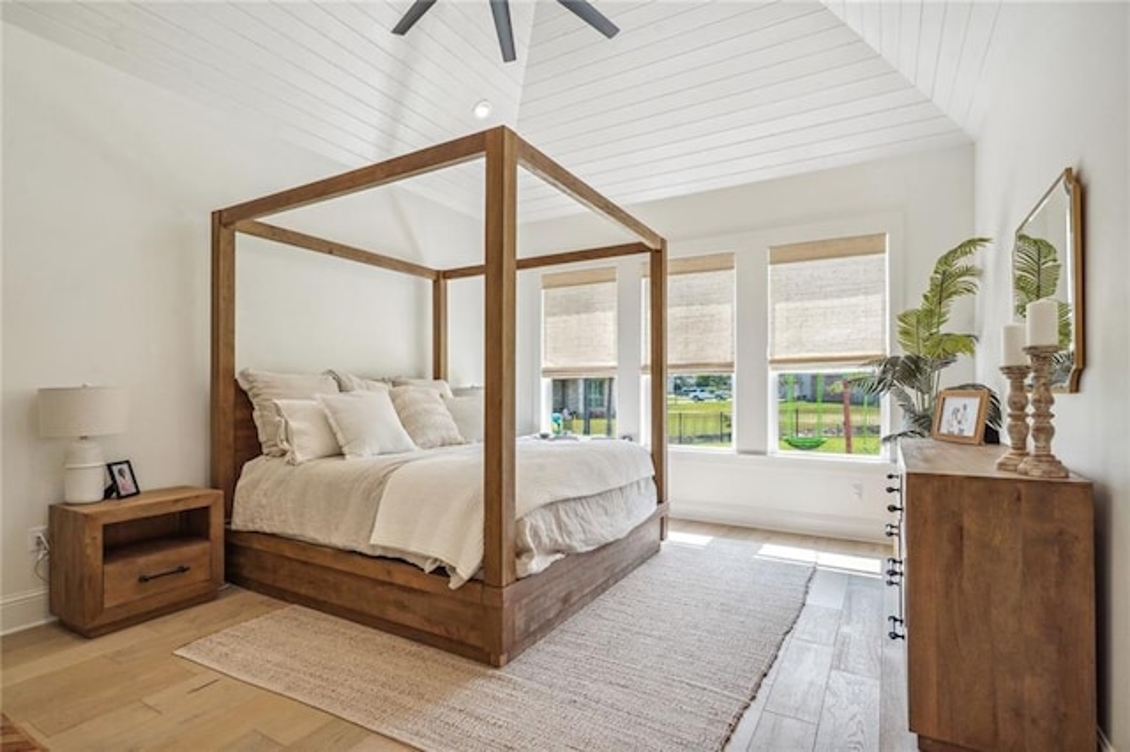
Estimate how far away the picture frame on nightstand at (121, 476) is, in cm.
273.2
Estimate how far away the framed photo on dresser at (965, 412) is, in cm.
257.8
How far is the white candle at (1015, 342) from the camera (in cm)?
175.8
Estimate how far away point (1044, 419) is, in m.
1.623
